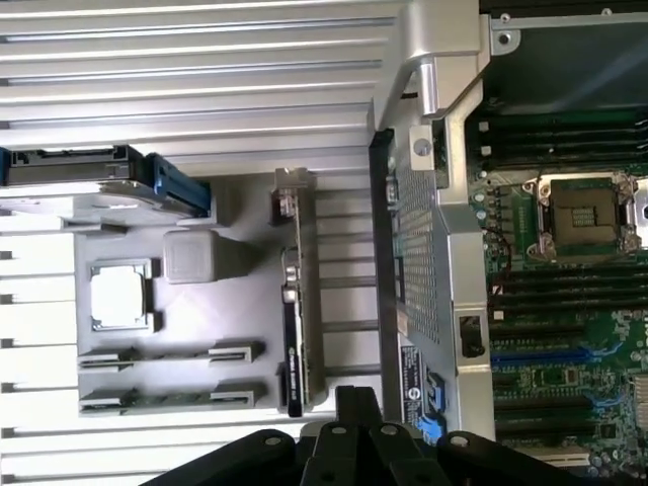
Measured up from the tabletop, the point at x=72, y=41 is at 0.0 inches.
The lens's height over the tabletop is 14.3 inches.
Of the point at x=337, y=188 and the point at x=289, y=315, the point at x=289, y=315 is higher.
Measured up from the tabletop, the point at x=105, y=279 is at 0.9 inches.
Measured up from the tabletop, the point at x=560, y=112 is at 0.9 inches.
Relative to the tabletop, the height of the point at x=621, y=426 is 0.7 inches.
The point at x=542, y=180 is 0.8 inches above the tabletop.
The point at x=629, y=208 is 1.0 inches above the tabletop.
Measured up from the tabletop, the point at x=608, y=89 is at 2.4 inches.
